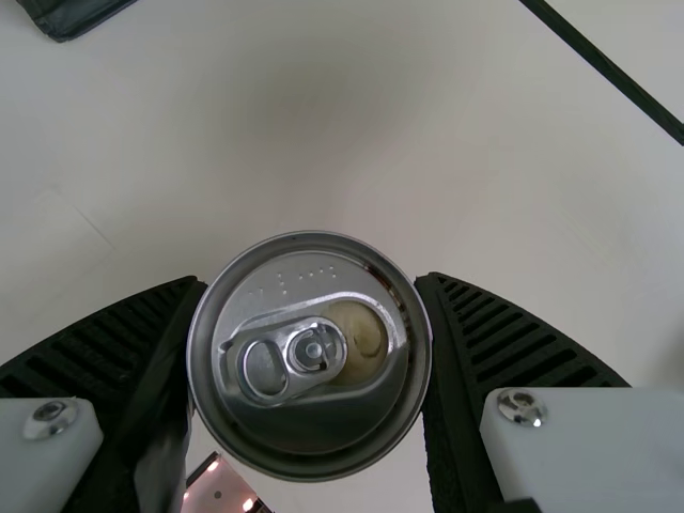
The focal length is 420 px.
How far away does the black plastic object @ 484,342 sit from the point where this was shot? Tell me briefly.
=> The black plastic object @ 484,342 has a depth from the camera of 9.1 cm.
